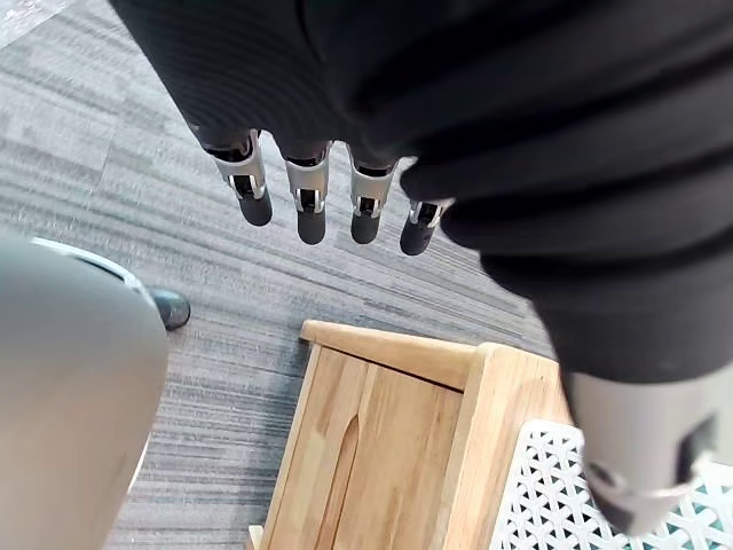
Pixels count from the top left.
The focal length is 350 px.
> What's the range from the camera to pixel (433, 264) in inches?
29.3 in
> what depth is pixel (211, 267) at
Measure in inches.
22.3 in
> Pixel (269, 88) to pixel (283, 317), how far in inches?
22.2 in
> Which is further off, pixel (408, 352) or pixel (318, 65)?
pixel (408, 352)
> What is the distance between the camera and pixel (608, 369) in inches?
2.6 in
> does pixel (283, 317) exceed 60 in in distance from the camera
no
